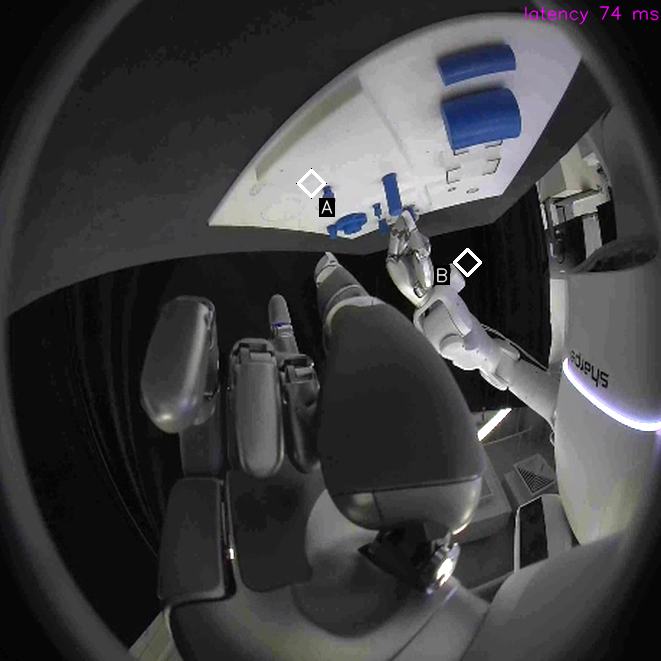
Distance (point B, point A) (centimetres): 145
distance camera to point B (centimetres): 117
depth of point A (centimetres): 18
